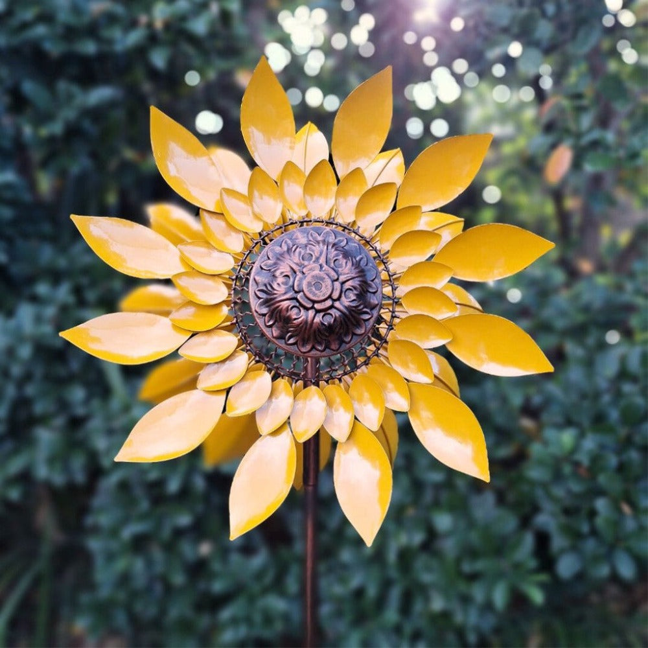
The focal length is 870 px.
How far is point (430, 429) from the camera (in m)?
0.921
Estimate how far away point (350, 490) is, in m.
0.901
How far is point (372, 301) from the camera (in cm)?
91.7
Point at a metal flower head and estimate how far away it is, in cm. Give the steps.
Position in the image: (310, 303)
Edges: (61, 334), (551, 245)
Apparent size = √((551 - 61)² + (334 - 245)²) = 498 px
Actual size ≈ 53.9 cm
Distance = focal length · actual size / apparent size = 870 · 53.9 / 498 = 94.2 cm
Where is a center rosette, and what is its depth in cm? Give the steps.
Position in the image: (315, 291)
Edges: (251, 282), (380, 301)
Apparent size = √((380 - 251)² + (301 - 282)²) = 130 px
Actual size ≈ 13.8 cm
Distance = focal length · actual size / apparent size = 870 · 13.8 / 130 = 92.4 cm
